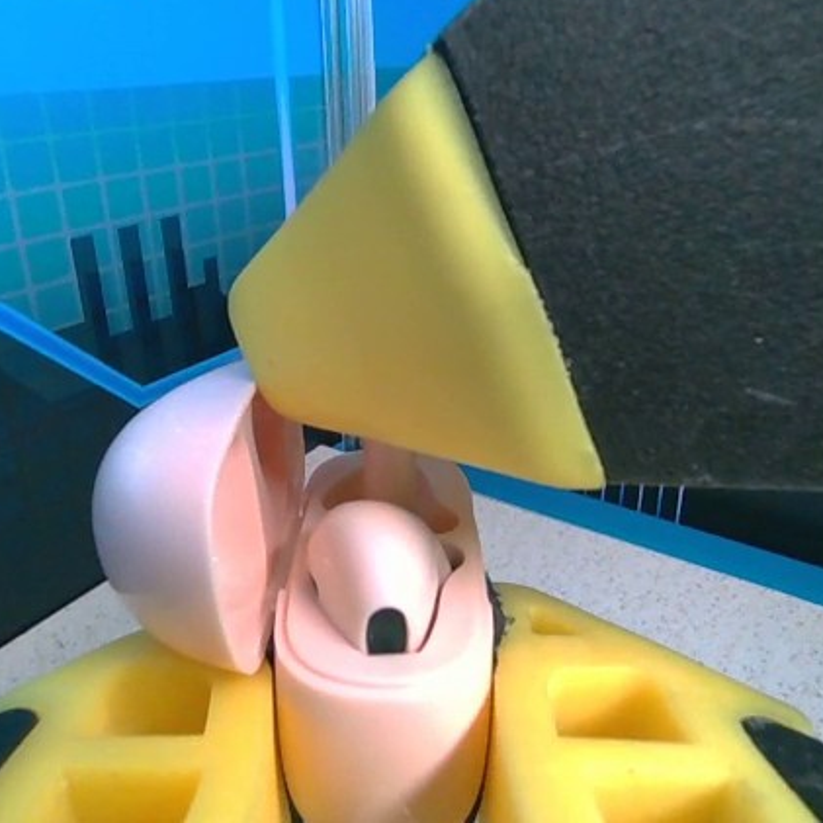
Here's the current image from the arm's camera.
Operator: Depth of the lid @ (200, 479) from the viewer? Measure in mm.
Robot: 63 mm.
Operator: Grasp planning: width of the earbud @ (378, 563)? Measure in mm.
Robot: 12 mm.
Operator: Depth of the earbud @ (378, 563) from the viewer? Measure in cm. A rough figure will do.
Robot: 6 cm.
